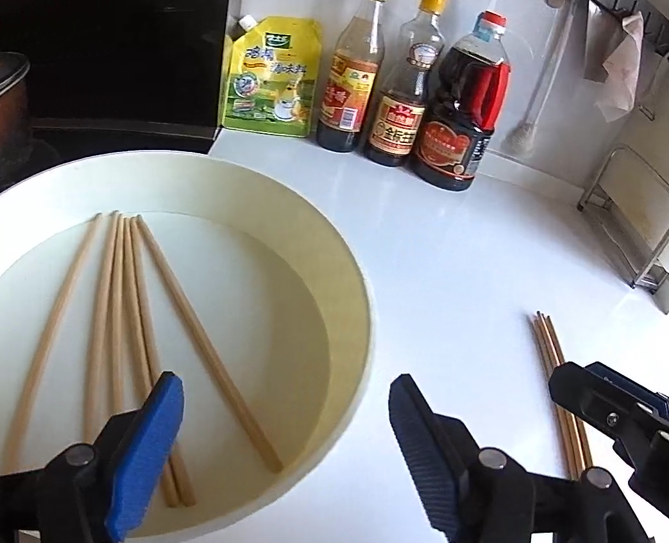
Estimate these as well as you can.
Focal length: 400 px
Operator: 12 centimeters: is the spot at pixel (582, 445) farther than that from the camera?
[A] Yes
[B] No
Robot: [A] Yes
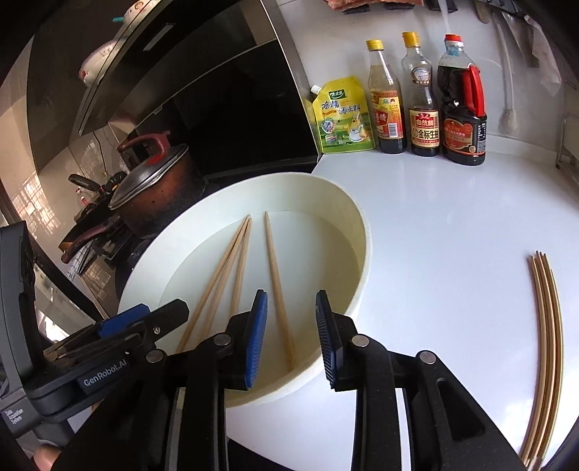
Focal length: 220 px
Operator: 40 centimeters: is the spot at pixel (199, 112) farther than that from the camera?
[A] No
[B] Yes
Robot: [B] Yes
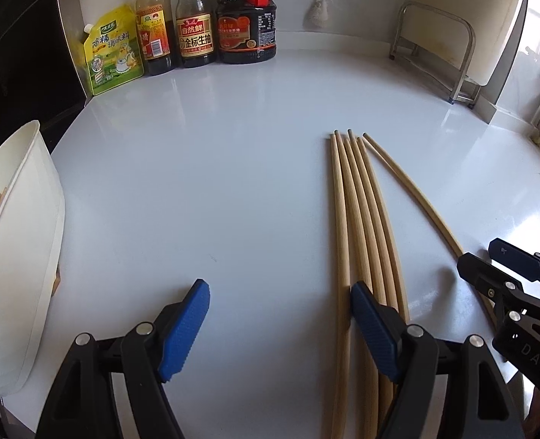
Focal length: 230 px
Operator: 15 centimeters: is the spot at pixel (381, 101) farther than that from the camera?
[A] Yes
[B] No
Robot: [A] Yes
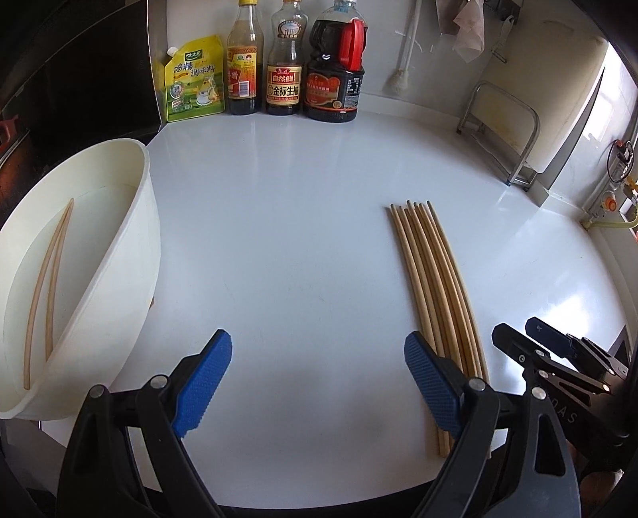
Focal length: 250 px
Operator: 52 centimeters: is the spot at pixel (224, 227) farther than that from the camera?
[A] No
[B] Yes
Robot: [A] No
